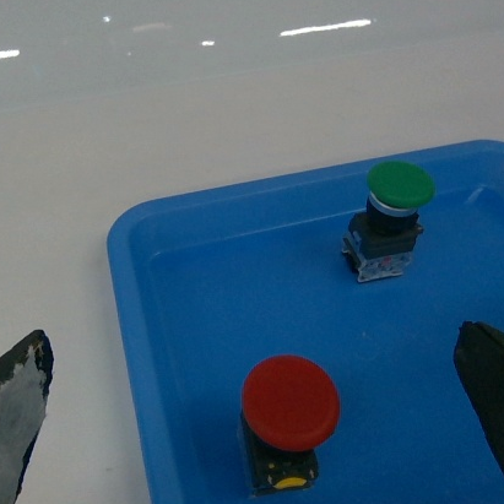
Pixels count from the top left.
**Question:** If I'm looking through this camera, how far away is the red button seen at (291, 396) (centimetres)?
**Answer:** Around 19.2 cm

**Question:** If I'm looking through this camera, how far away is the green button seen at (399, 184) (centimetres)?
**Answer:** Around 28.0 cm

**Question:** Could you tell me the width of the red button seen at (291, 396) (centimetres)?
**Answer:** Around 3.7 cm

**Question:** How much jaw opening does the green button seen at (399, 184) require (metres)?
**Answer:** Around 0.037 m

